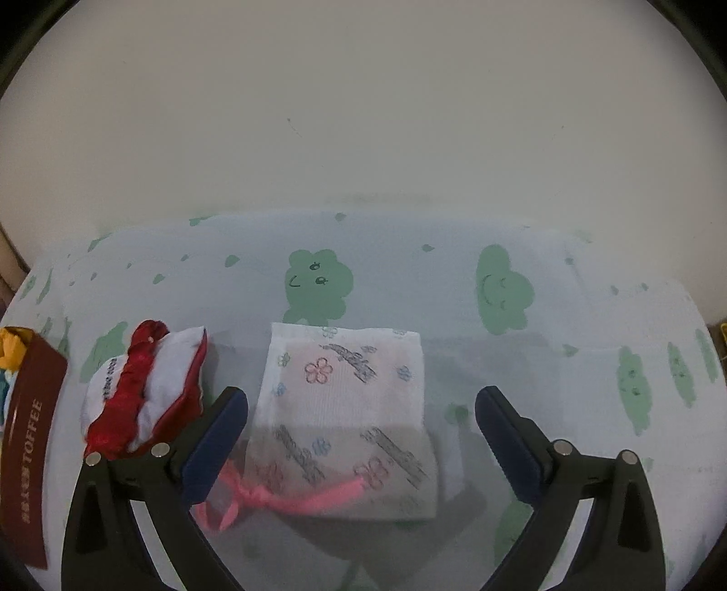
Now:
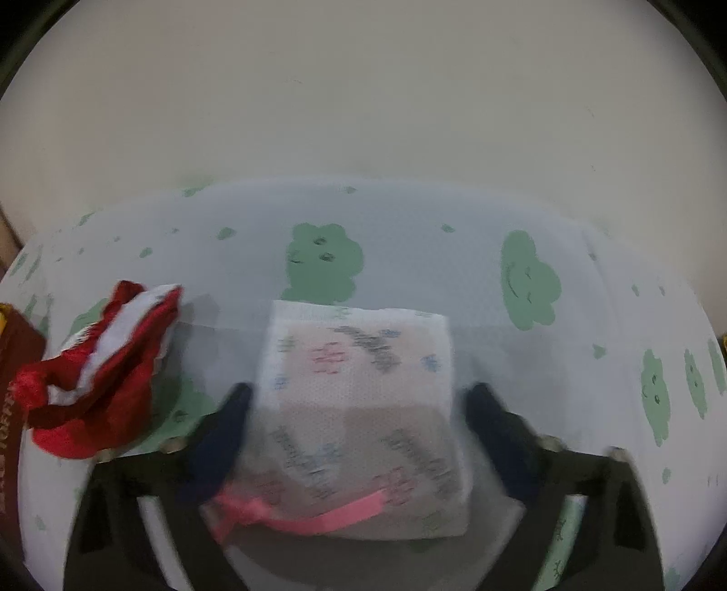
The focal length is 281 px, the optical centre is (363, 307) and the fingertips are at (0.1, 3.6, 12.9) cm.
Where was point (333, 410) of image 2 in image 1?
[322, 412]
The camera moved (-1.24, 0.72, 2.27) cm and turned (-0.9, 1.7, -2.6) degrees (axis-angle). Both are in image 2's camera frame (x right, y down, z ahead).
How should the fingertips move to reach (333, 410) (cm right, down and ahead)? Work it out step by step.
Match in image 1: (322, 412)
Lens distortion: small
Without the rotation = (322, 412) rotated by (0.9, -1.7, 2.6) degrees = (309, 405)
Disparity in x = 309 - 333 = -24 px
Pixels from centre = 309 - 363 = -54 px
Depth = (focal length * move right - pixels from centre * move ahead) / disparity = (281 * (-1.24) - (-54) * 2.27) / (-24) = (-348.44 - (-122.58)) / (-24) = -225.86 / (-24) = 9.4 cm
Right of the camera: about -1.1 cm
Down from the camera: about 3.6 cm
From the fingertips = (right, down, depth) - fingertips = (-1.1, 3.6, 9.4) - (0.1, 3.6, 12.9) = (-1.2, 0.0, -3.5) cm
Between the fingers? maybe
